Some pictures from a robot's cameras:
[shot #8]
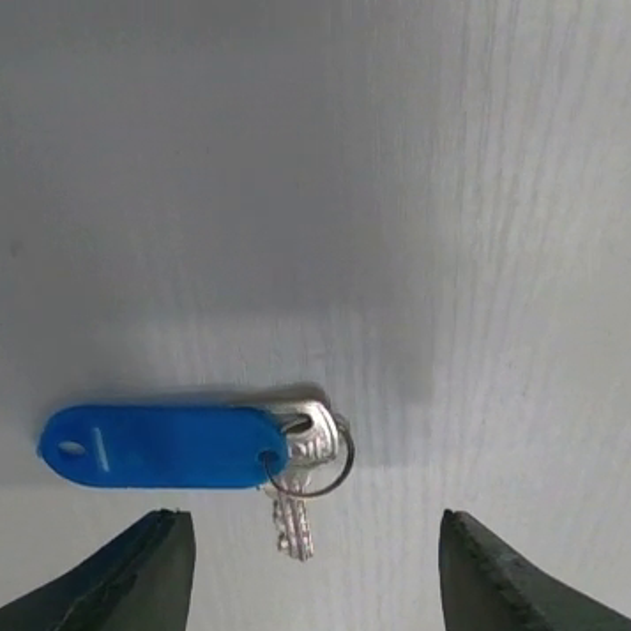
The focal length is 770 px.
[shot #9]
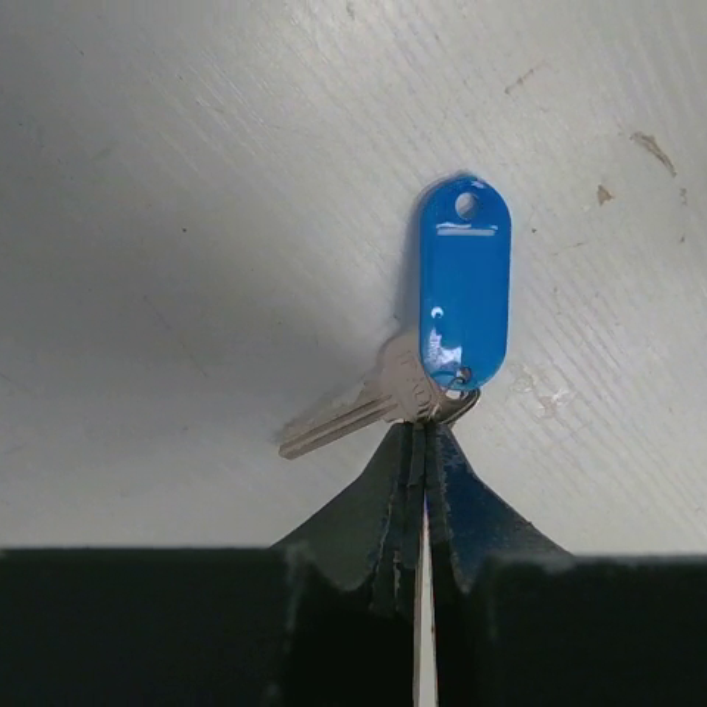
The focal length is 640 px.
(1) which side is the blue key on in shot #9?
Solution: Right
